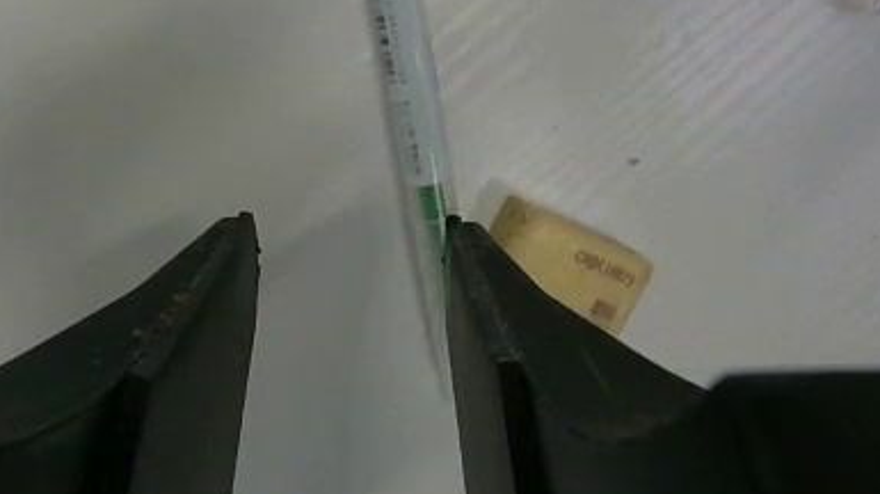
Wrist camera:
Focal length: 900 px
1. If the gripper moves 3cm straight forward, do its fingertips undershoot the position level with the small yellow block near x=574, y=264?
no
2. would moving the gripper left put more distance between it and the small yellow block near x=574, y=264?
yes
